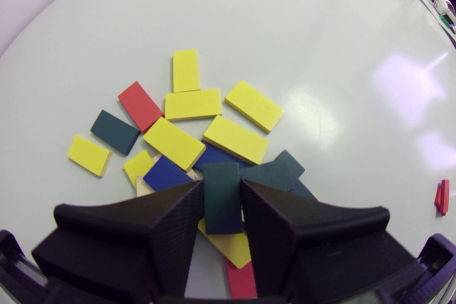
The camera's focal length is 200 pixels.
Starting at the dark green domino brick near (111,129) and applying the offset to the yellow brick near (245,99) twice, on which side of the yellow brick near (245,99) do you land, left or right?
1: right 2: left
1
If a robot asked for the item further left, in the camera's view, chose wrongly, which did it take, the yellow brick near (245,99) or the dark green domino brick near (111,129)?
1: the dark green domino brick 2: the yellow brick
2
